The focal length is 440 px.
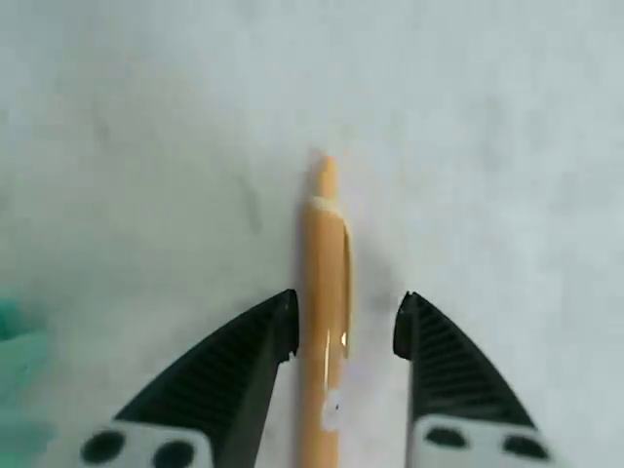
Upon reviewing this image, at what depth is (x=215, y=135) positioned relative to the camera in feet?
0.434

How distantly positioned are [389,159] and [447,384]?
6.8cm

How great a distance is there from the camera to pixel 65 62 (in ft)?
0.426

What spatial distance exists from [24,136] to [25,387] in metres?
0.081

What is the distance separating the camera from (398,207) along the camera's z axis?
13.3 cm

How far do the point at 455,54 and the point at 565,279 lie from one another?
7.5cm

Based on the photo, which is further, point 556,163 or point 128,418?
point 556,163

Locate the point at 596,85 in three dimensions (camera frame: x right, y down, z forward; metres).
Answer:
(0.081, -0.044, 0.130)

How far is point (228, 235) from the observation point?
137mm

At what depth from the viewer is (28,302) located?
0.458 feet

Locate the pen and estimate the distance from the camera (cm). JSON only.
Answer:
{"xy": [324, 283], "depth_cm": 13.5}

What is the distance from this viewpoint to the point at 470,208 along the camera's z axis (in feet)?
0.431

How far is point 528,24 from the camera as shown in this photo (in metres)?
0.128

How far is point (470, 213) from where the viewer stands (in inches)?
5.18

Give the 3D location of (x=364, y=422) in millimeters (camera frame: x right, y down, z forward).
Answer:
(13, 61, 143)

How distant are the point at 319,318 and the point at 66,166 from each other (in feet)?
0.295

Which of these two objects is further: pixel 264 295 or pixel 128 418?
pixel 264 295

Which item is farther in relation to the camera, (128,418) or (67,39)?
(67,39)
